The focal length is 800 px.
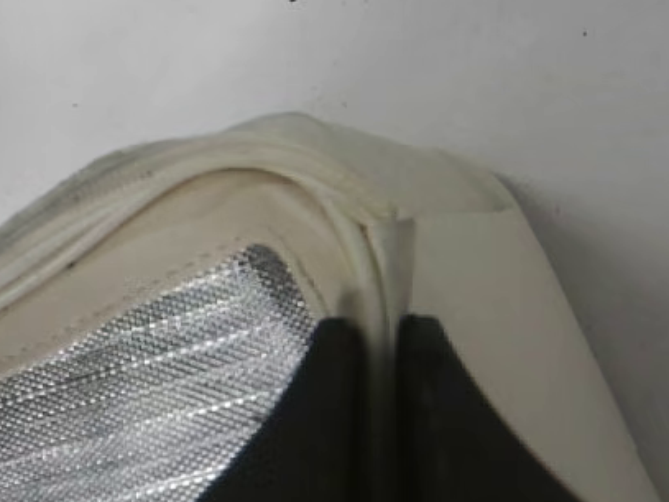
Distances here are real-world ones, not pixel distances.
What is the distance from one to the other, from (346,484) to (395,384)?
29mm

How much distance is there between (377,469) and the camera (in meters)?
0.10

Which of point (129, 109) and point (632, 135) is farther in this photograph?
point (129, 109)

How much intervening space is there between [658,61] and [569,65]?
2.5 cm

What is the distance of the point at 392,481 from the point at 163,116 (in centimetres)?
21.5

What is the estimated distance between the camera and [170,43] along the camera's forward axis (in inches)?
11.54

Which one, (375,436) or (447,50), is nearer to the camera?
(375,436)

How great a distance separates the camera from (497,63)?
240mm

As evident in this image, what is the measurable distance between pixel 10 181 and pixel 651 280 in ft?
0.78

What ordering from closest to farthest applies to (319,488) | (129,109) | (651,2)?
(319,488) < (651,2) < (129,109)

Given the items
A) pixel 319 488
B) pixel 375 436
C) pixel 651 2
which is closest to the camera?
pixel 319 488

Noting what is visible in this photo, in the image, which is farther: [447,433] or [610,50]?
[610,50]

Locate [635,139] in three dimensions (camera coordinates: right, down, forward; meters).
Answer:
(0.085, -0.031, 0.222)

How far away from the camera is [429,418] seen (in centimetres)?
9.0

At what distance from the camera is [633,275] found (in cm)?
22.1

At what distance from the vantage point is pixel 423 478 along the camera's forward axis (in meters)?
0.08

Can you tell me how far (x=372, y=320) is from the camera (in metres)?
0.12

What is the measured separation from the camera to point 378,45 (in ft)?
0.85

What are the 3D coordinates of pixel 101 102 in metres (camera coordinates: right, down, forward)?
(-0.086, -0.055, 0.305)

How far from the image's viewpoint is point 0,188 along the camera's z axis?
0.32 meters

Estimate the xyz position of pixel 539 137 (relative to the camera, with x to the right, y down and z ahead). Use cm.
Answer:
(6.1, -3.4, 23.4)

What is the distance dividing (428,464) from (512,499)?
0.01m

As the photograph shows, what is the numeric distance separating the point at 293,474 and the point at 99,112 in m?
0.25
